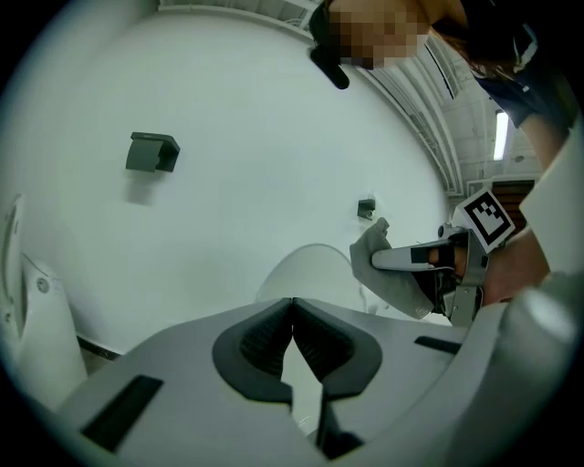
how far is the spot at (272, 257) from the spot at (359, 152) in real life
0.889m

Need depth of the spot at (361, 288) from the camera.
0.357m

How far is the spot at (327, 222) from the spot at (237, 209)?
0.439m

am i right that the spot at (327, 222) is further from camera than the spot at (338, 251)
yes

How far from the camera would you say the spot at (272, 257) is?
0.580m

Please tell me whether the spot at (359, 152) or the spot at (237, 209) is farther from the camera.
the spot at (359, 152)

